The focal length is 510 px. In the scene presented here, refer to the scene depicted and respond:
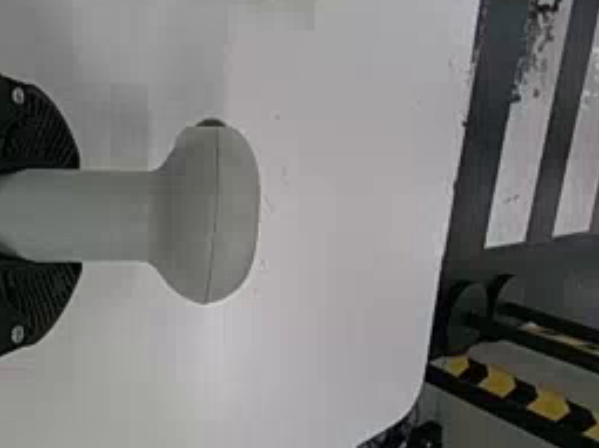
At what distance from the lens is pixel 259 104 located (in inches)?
11.51

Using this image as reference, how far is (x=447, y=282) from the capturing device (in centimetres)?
212.8

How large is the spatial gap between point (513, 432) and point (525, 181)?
3.526 feet

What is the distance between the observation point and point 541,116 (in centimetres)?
239.8

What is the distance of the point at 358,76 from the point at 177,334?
0.204 meters

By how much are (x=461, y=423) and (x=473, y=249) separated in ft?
2.384

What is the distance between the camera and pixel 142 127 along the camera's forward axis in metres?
0.244

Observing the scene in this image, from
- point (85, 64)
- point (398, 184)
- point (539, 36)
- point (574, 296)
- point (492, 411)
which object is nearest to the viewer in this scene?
point (85, 64)

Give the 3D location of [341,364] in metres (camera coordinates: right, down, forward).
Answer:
(0.031, 0.109, 0.402)

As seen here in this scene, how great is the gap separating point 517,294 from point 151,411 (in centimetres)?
259.7

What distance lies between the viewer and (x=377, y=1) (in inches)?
13.52

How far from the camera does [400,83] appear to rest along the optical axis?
380 mm

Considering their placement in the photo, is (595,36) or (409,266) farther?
(595,36)

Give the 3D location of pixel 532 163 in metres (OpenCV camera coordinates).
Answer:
(1.043, -0.280, 2.439)

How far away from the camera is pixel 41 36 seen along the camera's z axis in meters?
0.202

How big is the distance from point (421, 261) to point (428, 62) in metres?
0.164

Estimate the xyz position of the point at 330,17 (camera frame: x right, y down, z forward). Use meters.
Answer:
(0.018, -0.128, 0.317)

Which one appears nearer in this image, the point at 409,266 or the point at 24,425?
the point at 24,425

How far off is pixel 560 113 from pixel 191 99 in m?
2.652

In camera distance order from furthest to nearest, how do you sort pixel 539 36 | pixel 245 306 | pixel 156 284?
pixel 539 36 → pixel 245 306 → pixel 156 284

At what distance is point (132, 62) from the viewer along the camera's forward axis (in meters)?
0.233

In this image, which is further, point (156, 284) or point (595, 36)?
point (595, 36)

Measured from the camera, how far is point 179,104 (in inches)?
10.07
